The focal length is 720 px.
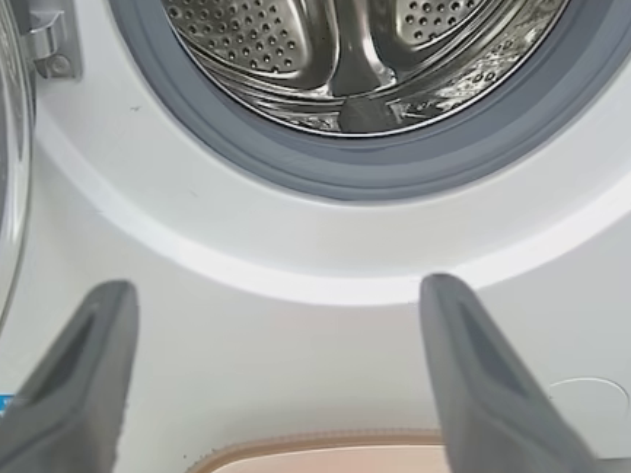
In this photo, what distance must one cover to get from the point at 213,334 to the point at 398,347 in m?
0.146

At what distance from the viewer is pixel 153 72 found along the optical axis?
0.447m

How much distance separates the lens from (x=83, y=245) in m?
0.489

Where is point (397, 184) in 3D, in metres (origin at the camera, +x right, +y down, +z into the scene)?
(0.056, -0.036, 0.503)

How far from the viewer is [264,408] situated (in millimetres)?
591

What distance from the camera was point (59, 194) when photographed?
0.467m

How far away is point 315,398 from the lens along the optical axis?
589mm

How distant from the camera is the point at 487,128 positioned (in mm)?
492

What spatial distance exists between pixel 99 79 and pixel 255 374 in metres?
0.258

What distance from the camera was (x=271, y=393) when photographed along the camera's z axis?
58.3cm

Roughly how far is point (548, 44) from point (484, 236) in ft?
0.467

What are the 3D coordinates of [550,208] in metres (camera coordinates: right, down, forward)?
(0.170, -0.020, 0.522)

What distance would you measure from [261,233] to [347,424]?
0.658ft

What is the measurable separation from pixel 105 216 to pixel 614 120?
35.3 cm

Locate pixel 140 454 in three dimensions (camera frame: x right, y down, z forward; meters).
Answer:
(-0.154, 0.192, 0.615)

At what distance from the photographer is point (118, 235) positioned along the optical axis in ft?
1.598

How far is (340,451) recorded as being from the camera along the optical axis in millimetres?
540
